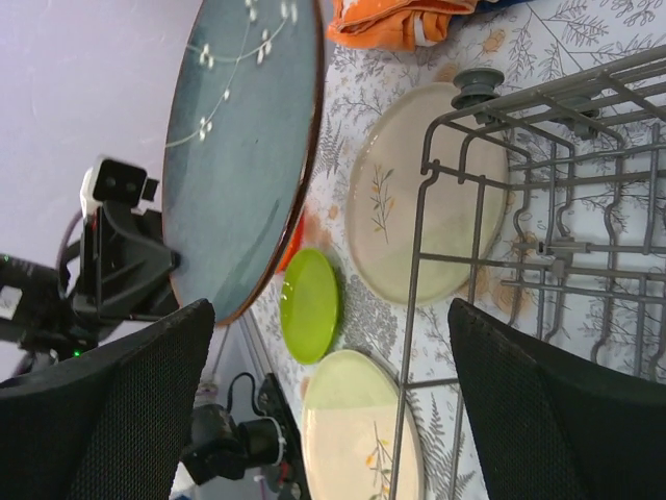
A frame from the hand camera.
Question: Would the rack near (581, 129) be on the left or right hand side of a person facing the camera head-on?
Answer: left

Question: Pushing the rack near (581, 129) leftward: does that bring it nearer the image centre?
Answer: yes

